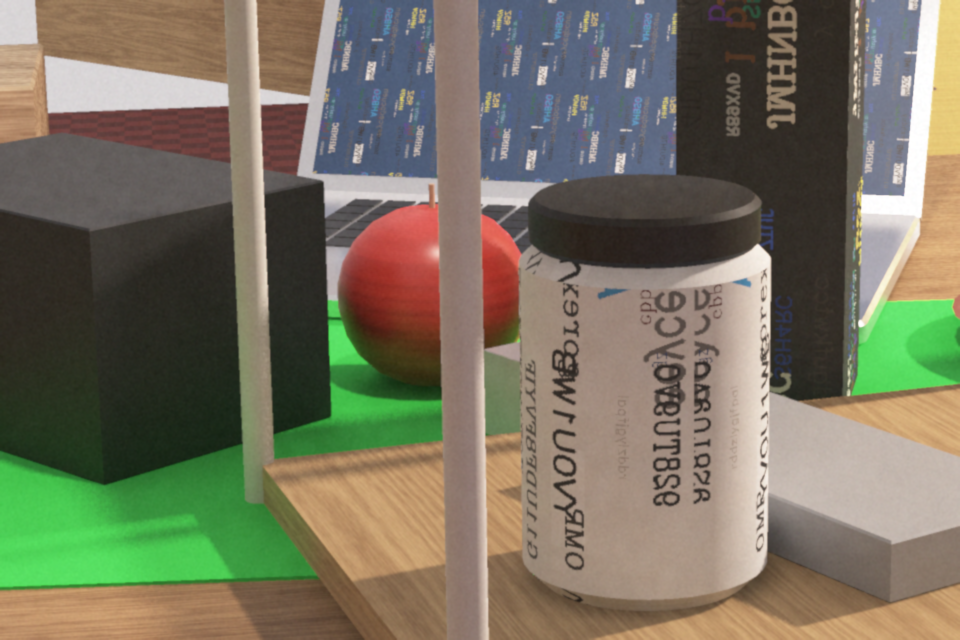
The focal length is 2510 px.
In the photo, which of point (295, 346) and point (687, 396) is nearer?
point (687, 396)

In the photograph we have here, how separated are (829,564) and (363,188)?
2.153 ft

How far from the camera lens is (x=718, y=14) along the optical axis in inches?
38.27

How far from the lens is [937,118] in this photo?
2376 mm

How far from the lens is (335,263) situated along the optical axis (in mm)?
1238

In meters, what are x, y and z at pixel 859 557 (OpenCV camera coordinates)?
(0.118, 0.074, 0.779)

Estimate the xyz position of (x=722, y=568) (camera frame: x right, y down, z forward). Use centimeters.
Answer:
(7.4, 7.6, 76.6)

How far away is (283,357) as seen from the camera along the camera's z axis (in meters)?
0.999

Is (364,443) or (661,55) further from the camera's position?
(661,55)

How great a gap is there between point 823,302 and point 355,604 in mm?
279

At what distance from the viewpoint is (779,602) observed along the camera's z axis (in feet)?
2.541

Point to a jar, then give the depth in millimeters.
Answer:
[644,390], 745 millimeters

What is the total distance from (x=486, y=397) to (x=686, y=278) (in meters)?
0.264

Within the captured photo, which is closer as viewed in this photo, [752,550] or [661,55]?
[752,550]

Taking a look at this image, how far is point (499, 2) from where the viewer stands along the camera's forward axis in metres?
1.421

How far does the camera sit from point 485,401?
99.5cm

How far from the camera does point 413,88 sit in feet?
4.650

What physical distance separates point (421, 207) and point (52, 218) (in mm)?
181
